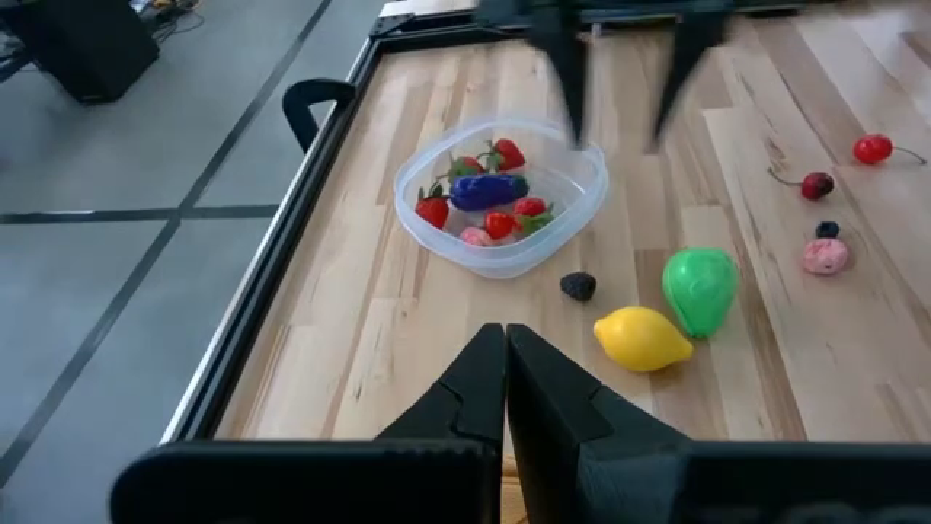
Should a rope on the green fruit at 700,275 be pulled rightwards to centre it in the frame?
no
If a tool sweeps the strawberry at 431,208 leftward in the camera image, does the strawberry at 431,208 get closer to the green fruit at 700,275?
no
Held up as a printed transparency and seen from its reverse side, which side of the strawberry at 431,208 would the black berry at 576,284 be on, left or right?
left
